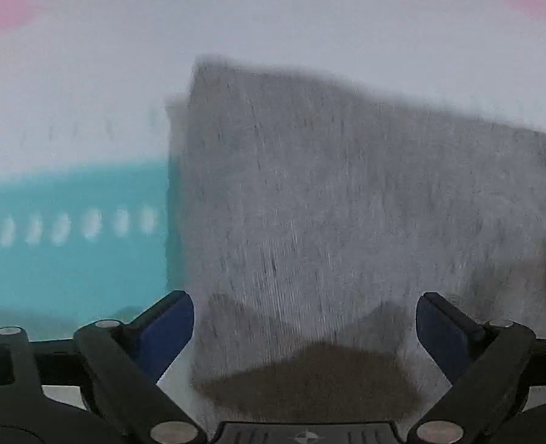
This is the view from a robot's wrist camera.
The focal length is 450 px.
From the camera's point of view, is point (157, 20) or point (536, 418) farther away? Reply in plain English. It's point (157, 20).
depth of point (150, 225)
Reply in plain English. 228 millimetres or so.
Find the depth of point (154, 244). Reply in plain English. About 221 millimetres from the camera.
